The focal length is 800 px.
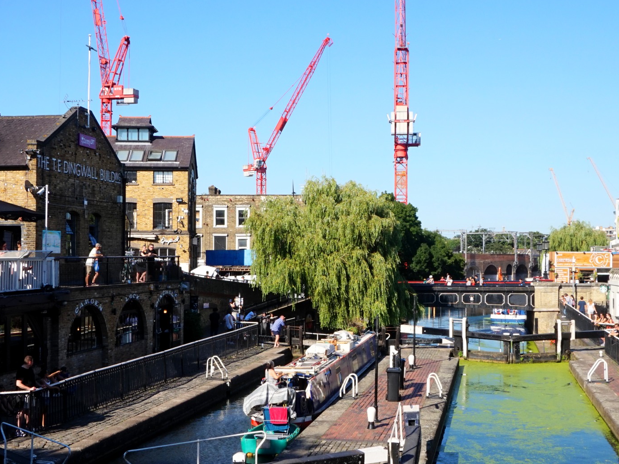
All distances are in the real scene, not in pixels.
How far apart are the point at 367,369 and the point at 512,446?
845cm

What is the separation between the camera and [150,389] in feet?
70.6

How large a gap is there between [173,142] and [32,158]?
29.3 metres

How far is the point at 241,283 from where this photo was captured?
1538 inches

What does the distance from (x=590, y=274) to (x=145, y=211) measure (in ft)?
130

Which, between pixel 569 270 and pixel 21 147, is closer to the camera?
pixel 21 147

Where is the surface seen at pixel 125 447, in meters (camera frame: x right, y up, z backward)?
(-3.95, -4.65, -17.07)

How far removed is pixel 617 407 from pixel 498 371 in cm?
1072

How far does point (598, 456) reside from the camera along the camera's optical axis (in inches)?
693

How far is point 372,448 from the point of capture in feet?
43.2

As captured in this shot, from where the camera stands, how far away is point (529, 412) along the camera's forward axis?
2285 centimetres

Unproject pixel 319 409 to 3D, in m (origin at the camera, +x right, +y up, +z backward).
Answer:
(0.25, -4.35, -19.29)

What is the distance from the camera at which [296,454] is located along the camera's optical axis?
1466 cm

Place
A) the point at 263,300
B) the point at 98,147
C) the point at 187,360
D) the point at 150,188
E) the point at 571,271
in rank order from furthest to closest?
the point at 571,271, the point at 150,188, the point at 263,300, the point at 98,147, the point at 187,360

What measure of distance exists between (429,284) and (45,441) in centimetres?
4060

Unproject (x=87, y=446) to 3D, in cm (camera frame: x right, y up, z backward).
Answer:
(-429, -416, -1536)

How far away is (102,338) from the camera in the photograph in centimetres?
2432

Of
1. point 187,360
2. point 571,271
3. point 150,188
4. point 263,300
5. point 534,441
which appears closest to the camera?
point 534,441

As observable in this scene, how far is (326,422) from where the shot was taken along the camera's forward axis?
57.9 feet

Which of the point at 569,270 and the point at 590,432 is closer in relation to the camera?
the point at 590,432

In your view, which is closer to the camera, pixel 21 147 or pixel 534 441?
pixel 534 441

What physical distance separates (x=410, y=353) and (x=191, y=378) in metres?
10.0

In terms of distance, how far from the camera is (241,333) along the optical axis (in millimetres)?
29259
